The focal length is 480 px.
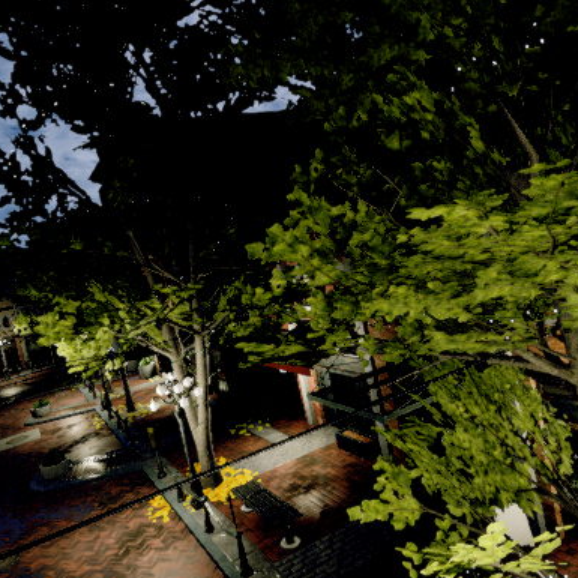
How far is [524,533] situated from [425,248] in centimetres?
848

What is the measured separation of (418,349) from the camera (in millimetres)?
4924

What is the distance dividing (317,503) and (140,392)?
16.8 meters

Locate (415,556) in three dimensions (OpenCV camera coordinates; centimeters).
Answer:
(125, 274, 523)

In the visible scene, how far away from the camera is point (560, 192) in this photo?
8.71 ft

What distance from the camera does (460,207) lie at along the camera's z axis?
2.82m

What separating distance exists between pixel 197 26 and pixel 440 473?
17.9 feet

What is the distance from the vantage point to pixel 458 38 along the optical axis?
11.8 feet

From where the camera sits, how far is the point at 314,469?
14.0 meters

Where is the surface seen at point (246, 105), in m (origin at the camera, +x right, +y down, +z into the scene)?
(-0.98, -4.07, 10.50)

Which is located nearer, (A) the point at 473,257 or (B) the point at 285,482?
(A) the point at 473,257

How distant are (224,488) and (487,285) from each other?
38.4ft

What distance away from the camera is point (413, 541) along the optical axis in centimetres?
1026

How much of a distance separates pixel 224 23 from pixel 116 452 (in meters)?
16.8

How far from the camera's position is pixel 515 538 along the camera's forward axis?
9.59 metres

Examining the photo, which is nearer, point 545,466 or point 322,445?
point 545,466

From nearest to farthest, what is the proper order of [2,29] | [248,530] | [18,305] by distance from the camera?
[2,29] < [248,530] < [18,305]

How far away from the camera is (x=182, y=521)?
487 inches

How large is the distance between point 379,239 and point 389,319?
2.27 feet

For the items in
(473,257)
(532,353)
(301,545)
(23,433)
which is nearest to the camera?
(473,257)

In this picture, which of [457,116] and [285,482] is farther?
[285,482]

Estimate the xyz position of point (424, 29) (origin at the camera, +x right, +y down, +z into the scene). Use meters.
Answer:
(0.96, -1.90, 3.63)

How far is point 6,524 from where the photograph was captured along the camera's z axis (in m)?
13.7
